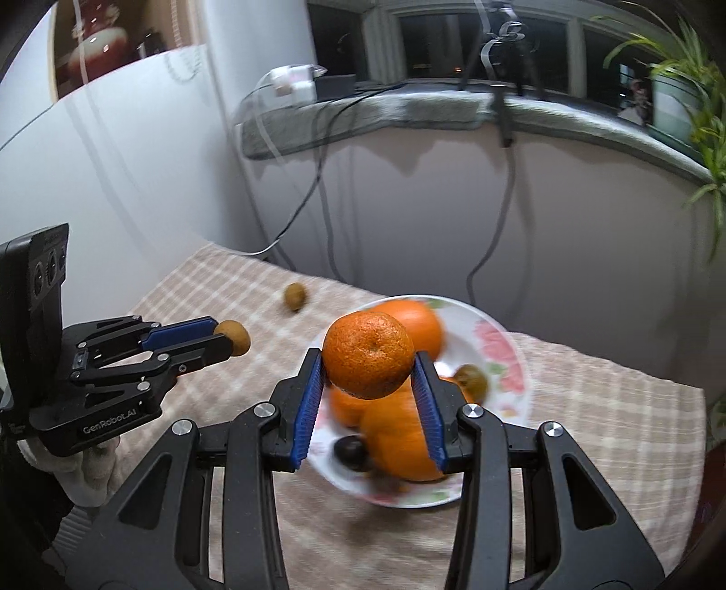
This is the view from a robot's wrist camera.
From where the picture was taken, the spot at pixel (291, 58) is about 484 millimeters away.
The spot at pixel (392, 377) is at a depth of 104 millimeters.
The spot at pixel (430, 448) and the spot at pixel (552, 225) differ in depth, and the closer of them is the spot at pixel (430, 448).
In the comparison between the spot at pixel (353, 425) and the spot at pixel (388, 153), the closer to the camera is the spot at pixel (353, 425).
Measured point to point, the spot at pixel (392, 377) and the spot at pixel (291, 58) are 717 millimeters apart.
